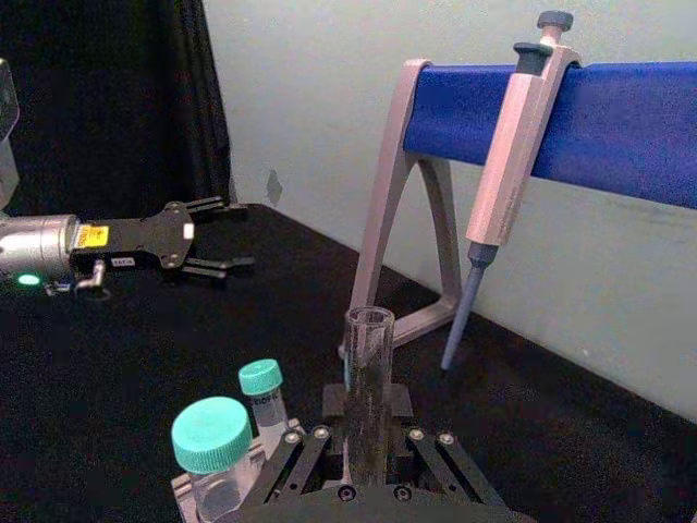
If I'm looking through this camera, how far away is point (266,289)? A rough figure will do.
57 centimetres
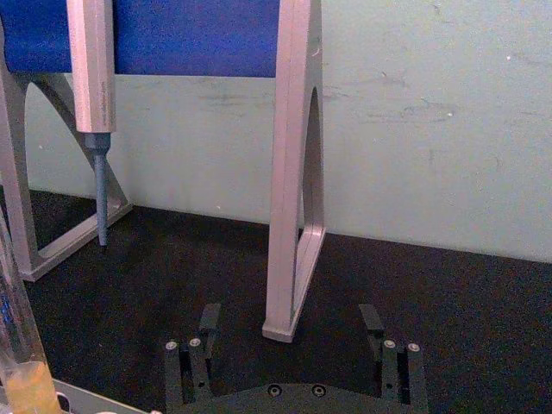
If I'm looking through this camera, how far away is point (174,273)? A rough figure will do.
37 centimetres
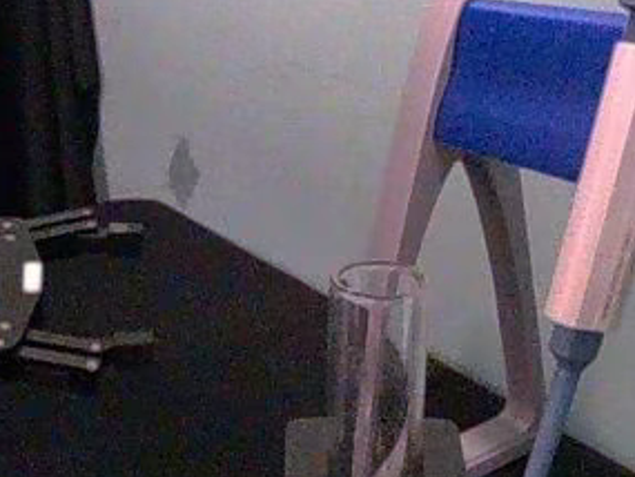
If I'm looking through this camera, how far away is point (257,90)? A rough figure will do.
76 centimetres
